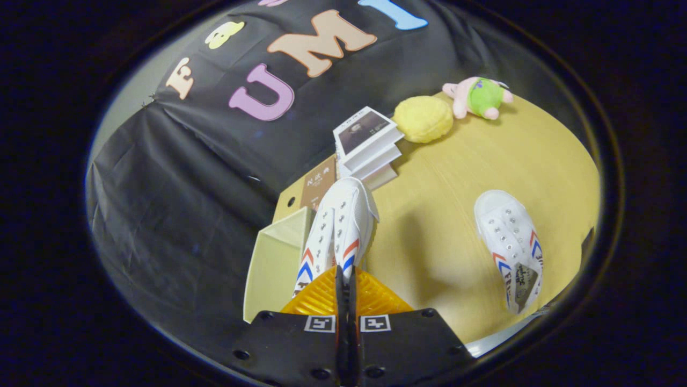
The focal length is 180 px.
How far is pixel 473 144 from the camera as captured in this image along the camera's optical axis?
1.098 feet

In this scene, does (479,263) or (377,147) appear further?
(377,147)

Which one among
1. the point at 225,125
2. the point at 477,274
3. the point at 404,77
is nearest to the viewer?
the point at 477,274

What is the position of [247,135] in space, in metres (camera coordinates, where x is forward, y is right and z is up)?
(0.818, -0.568, 0.420)

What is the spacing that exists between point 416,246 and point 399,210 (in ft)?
0.361

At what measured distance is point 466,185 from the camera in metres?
0.315

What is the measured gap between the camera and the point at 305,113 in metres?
0.734

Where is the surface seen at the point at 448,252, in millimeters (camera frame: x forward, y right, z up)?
(280, 189, -112)

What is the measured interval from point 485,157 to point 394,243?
313mm

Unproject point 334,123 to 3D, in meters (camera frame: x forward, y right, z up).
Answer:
(0.783, -0.065, 0.431)

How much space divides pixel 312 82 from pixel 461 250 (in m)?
0.862

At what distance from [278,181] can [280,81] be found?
0.728m

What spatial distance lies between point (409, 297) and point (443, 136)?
453 mm

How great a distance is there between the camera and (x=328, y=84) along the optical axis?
0.610m

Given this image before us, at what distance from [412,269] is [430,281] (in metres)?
0.049

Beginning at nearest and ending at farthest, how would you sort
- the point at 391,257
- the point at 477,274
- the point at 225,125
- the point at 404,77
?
1. the point at 477,274
2. the point at 391,257
3. the point at 404,77
4. the point at 225,125

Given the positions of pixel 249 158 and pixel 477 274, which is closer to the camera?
pixel 477 274

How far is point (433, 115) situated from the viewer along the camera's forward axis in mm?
334

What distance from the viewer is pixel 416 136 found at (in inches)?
15.08

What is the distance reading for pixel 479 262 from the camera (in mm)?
228

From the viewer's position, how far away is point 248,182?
109.3cm

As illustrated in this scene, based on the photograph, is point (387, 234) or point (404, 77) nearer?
point (387, 234)

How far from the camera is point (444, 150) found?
384 mm
